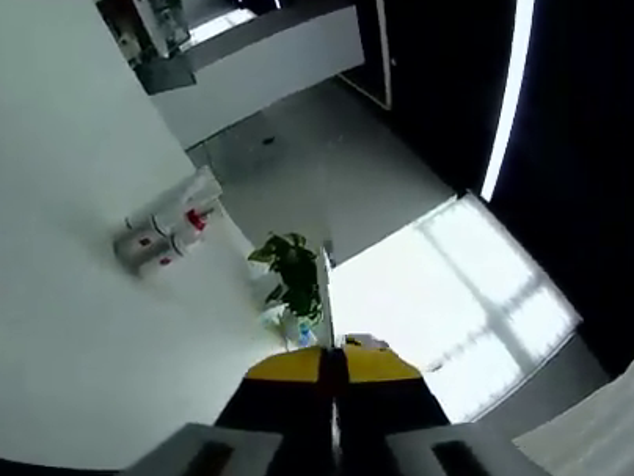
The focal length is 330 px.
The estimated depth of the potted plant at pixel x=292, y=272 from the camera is 1.305m.
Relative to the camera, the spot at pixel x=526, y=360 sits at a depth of 2.196m.
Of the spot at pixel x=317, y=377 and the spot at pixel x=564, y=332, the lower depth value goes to the spot at pixel x=317, y=377.
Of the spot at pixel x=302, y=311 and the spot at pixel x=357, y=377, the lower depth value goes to the spot at pixel x=357, y=377.
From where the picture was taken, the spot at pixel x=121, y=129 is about 0.658m away.
